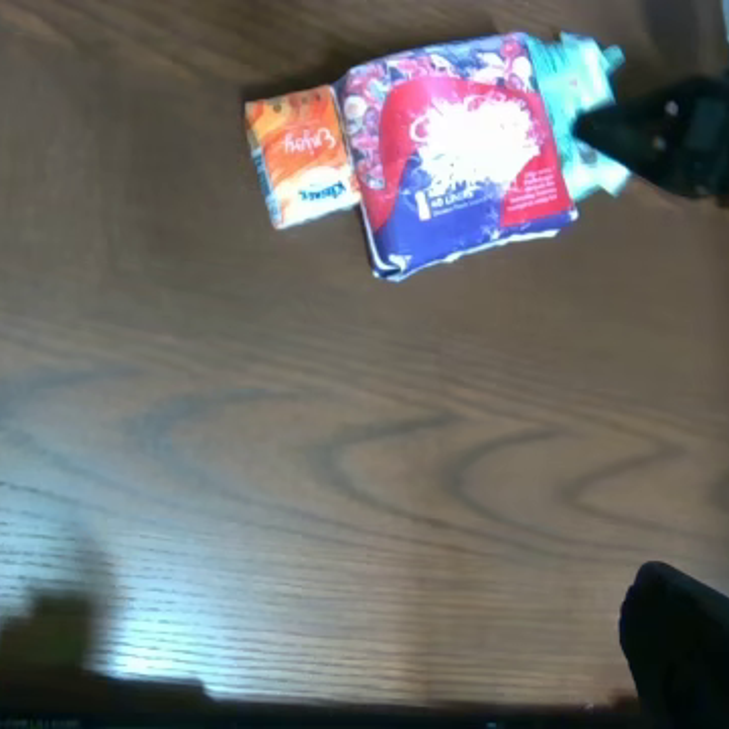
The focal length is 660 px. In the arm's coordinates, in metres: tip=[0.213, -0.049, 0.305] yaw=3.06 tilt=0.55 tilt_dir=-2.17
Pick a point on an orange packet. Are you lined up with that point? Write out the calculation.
Orange packet: at (294, 122)
Spot straight below the gripper: (152, 425)
Offset right in the image ≈ 0.079 m
Offset up in the image ≈ 0.181 m
Image right, in the arm's axes = (cos(yaw), sin(yaw)) = (cos(3.06), sin(3.06)) = (-0.997, 0.082)
Image up, in the arm's axes = (-sin(yaw), cos(yaw)) = (-0.082, -0.997)
Move = offset right · image right + offset up · image up = 0.079 · (-0.997, 0.082) + 0.181 · (-0.082, -0.997) = (-0.094, -0.174) m
Goal = tip + move = (0.213, -0.049) + (-0.094, -0.174) = (0.119, -0.223) m
Distance to move = √((-0.094)² + (-0.174)²) = 0.198 m
Lined up (within 0.02 m)? 0.198 ≥ 0.02, so no
